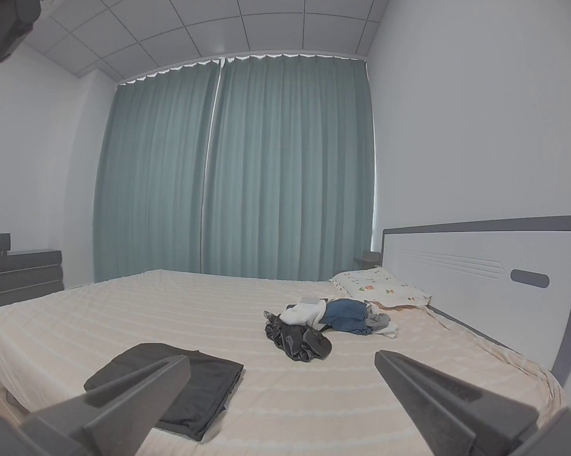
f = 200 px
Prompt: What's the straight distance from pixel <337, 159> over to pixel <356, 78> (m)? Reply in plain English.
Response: Around 1.07 m, point to point.

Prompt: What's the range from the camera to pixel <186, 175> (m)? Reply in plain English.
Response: That's 2.01 m.

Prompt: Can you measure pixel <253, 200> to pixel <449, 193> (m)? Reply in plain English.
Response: Estimated: 1.59 m.

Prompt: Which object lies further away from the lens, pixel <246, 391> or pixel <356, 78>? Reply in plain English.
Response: Pixel <356, 78>, by depth.

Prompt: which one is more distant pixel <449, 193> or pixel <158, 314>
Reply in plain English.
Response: Pixel <449, 193>, it's more distant.

